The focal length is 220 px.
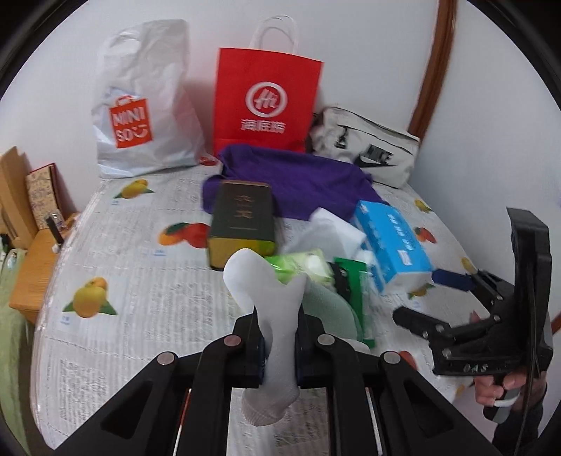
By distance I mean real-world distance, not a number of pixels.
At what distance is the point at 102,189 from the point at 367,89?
0.793 meters

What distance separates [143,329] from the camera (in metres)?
0.191

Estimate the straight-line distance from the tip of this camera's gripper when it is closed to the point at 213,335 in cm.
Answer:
12.0

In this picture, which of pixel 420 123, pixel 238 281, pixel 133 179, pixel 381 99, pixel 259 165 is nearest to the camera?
pixel 238 281

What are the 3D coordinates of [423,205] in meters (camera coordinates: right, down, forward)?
(0.451, -0.118, 0.543)

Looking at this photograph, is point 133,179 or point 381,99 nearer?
point 133,179

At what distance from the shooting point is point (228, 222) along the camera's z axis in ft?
0.797

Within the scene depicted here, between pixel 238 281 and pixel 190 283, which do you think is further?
pixel 190 283

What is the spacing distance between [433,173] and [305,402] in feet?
2.749

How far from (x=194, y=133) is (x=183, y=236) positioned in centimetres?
25.1

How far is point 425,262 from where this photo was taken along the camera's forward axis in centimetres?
26.7

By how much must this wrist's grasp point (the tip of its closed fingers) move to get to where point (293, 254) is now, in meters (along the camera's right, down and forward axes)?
(0.020, -0.022, 0.117)

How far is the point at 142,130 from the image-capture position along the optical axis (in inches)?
11.67

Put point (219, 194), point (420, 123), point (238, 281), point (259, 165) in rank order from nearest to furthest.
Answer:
1. point (238, 281)
2. point (219, 194)
3. point (259, 165)
4. point (420, 123)

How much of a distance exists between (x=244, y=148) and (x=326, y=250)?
322 millimetres

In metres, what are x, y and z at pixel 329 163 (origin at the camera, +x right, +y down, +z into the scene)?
(0.134, -0.205, 0.511)

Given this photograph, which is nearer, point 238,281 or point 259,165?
point 238,281

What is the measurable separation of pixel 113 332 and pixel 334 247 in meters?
0.305

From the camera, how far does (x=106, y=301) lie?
0.650 ft

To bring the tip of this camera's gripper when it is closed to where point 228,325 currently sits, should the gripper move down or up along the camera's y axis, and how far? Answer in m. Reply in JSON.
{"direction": "down", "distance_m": 0.055}

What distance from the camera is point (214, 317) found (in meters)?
0.223

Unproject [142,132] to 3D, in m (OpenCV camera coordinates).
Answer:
(-0.248, -0.204, 0.300)

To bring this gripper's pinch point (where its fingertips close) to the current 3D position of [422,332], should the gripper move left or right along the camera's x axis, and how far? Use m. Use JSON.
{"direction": "right", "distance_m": 0.113}

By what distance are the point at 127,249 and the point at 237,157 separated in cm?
31.6

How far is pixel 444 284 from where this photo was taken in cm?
19.6

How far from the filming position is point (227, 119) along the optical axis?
0.418 metres

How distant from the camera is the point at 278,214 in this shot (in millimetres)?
360
